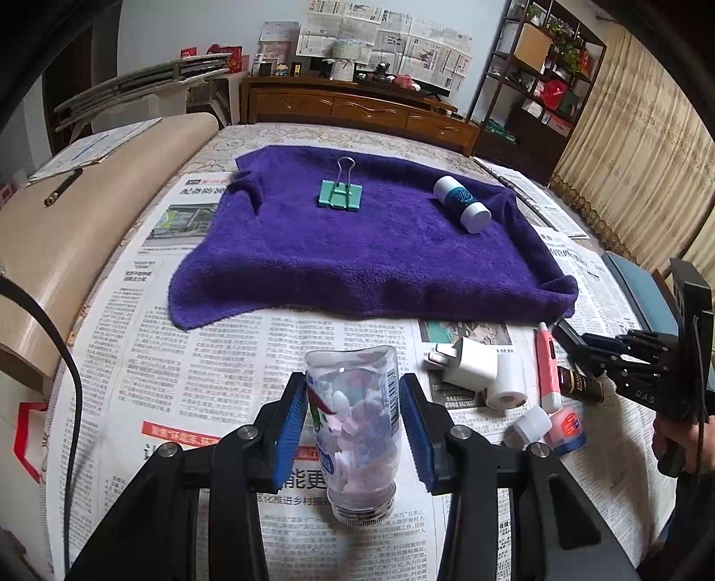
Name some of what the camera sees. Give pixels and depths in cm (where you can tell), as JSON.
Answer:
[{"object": "newspaper", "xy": [188, 358], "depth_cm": 15.1}, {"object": "clear bottle", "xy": [358, 429]}]

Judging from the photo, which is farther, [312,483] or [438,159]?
[438,159]

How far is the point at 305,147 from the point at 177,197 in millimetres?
163

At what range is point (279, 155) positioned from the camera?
275mm

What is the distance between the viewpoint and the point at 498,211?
12.70 inches

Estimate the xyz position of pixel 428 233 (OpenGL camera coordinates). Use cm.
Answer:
(7.7, 8.0, -26.8)

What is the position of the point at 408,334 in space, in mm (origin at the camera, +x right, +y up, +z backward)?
(39, -17, -192)

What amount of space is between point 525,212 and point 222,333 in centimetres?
49.5

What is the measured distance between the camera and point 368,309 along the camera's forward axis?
0.610ft

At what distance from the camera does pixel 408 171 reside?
0.311 metres

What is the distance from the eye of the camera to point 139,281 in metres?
0.176

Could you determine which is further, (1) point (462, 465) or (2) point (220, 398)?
(2) point (220, 398)

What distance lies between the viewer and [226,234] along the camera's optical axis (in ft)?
0.564

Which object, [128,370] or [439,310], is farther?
[439,310]

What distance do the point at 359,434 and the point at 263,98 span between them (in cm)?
215.1

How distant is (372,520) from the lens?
95 millimetres

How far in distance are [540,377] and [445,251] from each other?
0.487ft

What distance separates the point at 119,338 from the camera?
0.474ft
